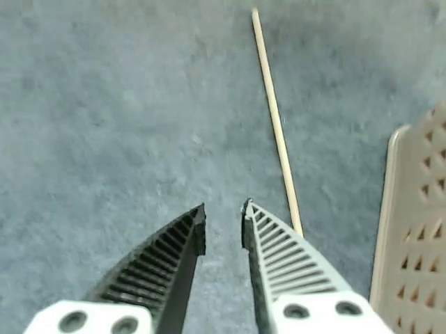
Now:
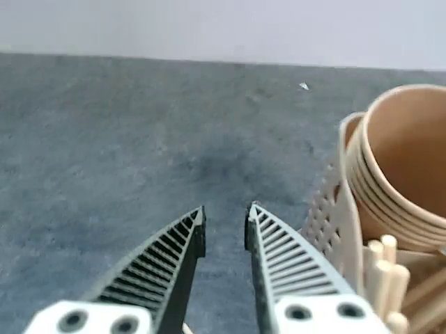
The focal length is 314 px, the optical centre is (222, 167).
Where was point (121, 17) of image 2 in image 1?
out of view
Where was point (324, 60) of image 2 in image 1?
out of view
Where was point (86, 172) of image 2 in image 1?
[121, 35]
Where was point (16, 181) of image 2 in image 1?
[39, 43]
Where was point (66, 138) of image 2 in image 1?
out of view
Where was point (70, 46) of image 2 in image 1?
out of view
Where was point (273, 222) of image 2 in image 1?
on the gripper
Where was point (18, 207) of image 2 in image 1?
[44, 76]
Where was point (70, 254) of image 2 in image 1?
[109, 137]
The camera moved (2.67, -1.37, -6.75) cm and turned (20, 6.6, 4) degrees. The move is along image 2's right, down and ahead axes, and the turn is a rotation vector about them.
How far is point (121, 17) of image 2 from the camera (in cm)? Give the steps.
In image 1: out of view, so can't triangulate
Depth by eye: about 42.0 cm
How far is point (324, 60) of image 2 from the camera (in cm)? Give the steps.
In image 1: out of view, so can't triangulate
Depth by eye: about 44.8 cm
